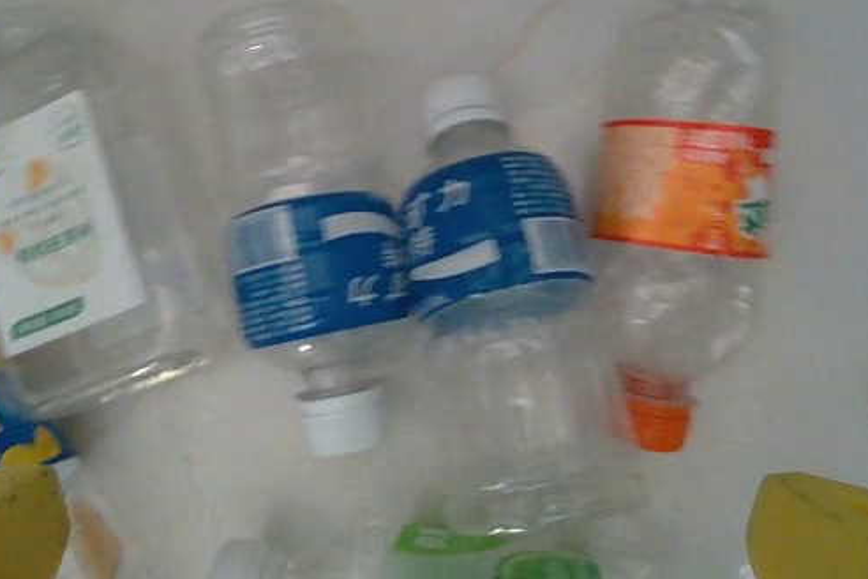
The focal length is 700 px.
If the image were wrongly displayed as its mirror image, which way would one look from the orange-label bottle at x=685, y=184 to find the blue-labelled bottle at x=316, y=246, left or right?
right
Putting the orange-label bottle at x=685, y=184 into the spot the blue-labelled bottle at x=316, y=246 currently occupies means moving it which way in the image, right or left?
left
